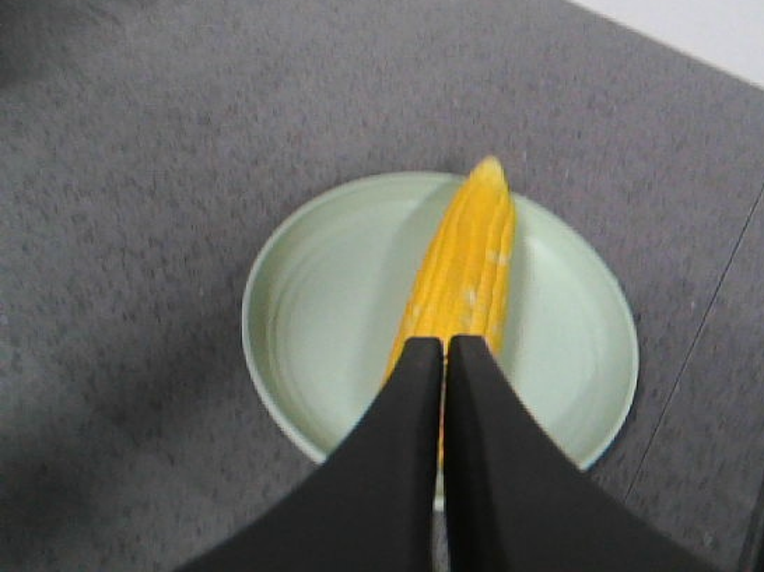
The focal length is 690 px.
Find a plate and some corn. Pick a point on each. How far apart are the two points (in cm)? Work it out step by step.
Plate: at (330, 279), depth ≈ 36.9 cm
Corn: at (458, 298), depth ≈ 31.8 cm
Gap across the image ≈ 6.7 cm
Depth gap = 36.9 - 31.8 = 5.1 cm
Distance = sqrt(gap across the image^2 + depth gap^2) = sqrt(6.7^2 + 5.1^2) = 8.4 cm
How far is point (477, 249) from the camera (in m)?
0.34
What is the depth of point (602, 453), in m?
0.34
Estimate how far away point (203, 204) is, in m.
0.40
